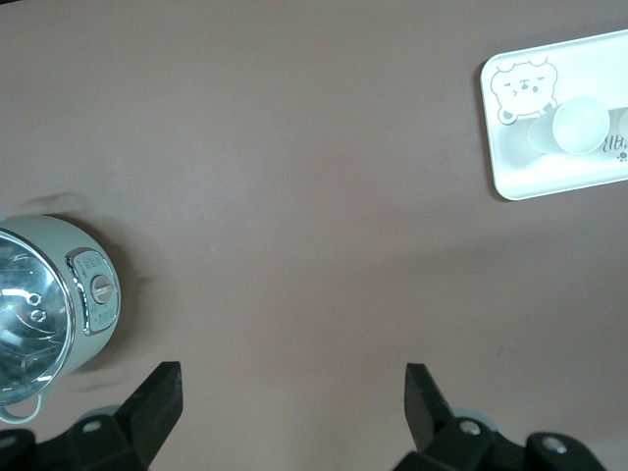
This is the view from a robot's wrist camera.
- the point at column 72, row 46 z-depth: 57 centimetres
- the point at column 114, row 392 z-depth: 63 centimetres
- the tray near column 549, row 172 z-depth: 59 centimetres
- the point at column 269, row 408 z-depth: 63 centimetres
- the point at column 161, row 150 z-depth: 59 centimetres
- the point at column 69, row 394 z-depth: 63 centimetres
